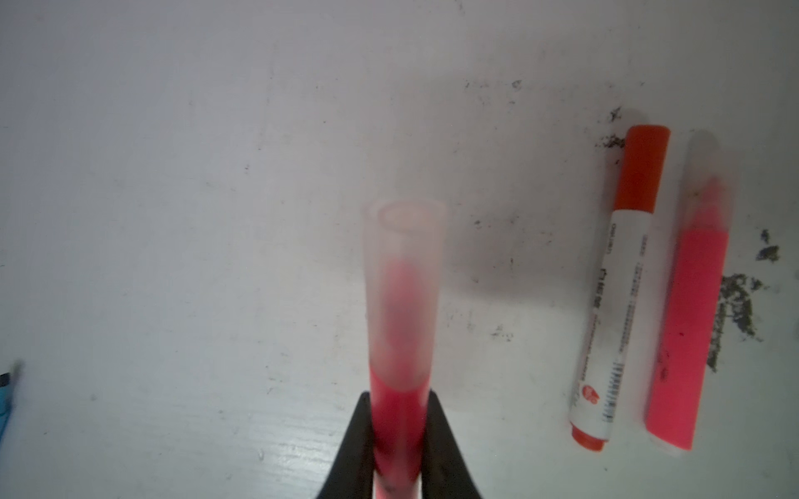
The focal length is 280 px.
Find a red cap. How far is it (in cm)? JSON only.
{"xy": [647, 137], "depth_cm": 12.9}
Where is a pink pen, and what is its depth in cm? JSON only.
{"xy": [675, 394], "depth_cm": 12.3}
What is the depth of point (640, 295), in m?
0.139
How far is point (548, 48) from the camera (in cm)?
14.9
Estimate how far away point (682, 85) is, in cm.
14.0
